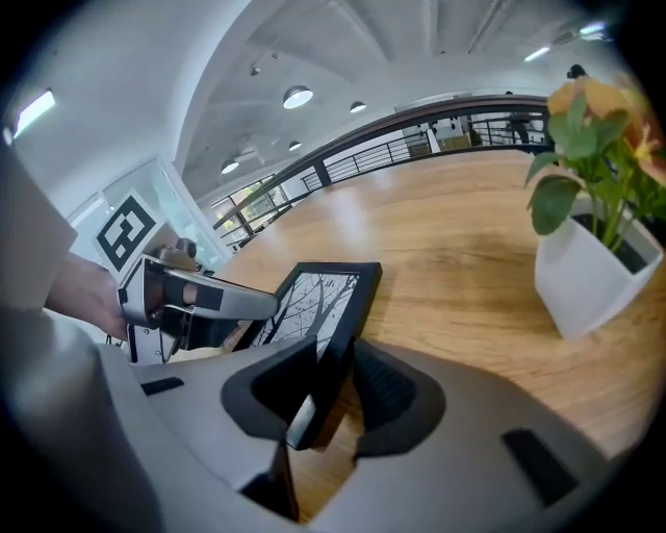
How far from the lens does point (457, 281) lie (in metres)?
0.112

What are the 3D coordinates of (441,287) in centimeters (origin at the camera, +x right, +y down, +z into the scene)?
(8.9, 2.2, 11.5)

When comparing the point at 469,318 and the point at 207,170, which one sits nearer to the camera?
the point at 469,318

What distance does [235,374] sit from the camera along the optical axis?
0.051 m

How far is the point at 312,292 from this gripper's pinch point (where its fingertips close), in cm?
5.0

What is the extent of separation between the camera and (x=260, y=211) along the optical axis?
517.3cm

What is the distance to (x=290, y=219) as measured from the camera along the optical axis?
53.4 centimetres

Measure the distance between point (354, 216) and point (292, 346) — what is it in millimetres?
273

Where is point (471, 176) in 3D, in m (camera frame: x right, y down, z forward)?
(0.301, -0.187, 0.253)

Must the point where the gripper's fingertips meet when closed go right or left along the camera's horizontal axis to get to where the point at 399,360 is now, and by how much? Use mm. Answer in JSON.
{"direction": "right", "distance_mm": 40}

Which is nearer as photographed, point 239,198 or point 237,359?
point 237,359

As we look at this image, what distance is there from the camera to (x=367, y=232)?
0.235m

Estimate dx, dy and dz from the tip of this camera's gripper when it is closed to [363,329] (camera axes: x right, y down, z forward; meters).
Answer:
(0.030, 0.000, 0.009)

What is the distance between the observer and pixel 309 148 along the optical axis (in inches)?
199.52

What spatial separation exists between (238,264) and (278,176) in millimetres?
922

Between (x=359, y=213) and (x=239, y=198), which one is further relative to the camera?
(x=239, y=198)

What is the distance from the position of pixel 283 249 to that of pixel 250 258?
5.00 inches

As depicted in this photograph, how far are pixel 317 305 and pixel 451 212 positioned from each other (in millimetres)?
215

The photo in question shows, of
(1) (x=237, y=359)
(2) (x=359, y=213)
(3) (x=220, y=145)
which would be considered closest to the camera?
(1) (x=237, y=359)

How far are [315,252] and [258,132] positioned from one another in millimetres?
5383

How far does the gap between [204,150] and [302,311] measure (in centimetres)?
494.4

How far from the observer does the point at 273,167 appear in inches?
195.05

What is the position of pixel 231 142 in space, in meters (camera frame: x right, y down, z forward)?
(-2.758, -3.191, 3.139)

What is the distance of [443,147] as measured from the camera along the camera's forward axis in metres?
3.719

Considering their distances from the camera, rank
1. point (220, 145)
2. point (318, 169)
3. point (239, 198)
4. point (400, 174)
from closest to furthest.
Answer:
point (400, 174) < point (318, 169) < point (220, 145) < point (239, 198)

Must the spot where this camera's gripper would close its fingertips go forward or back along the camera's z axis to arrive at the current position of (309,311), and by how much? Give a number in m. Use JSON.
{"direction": "forward", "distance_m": 0.029}

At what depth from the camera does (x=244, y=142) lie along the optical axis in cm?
342.7
